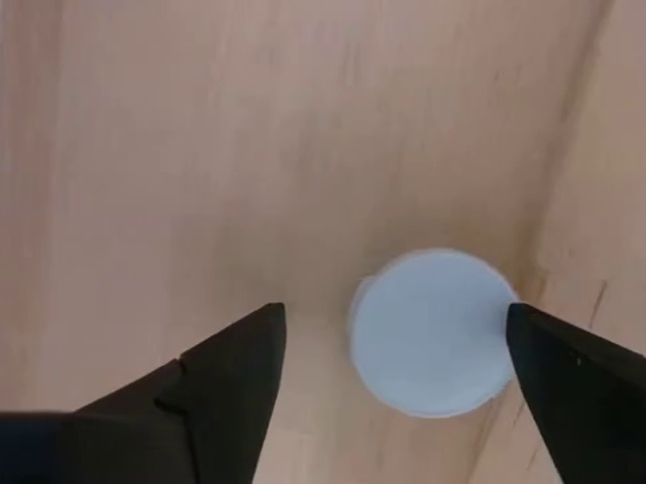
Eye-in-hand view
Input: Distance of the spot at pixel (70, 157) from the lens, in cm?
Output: about 11.2 cm
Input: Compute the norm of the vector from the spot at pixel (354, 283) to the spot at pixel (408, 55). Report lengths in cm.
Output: about 5.7 cm
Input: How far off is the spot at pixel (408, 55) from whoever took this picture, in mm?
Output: about 101 mm
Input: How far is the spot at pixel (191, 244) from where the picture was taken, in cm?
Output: about 11.4 cm
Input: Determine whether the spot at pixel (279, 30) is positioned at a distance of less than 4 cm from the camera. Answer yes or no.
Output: no
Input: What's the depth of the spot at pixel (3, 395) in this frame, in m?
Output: about 0.127 m
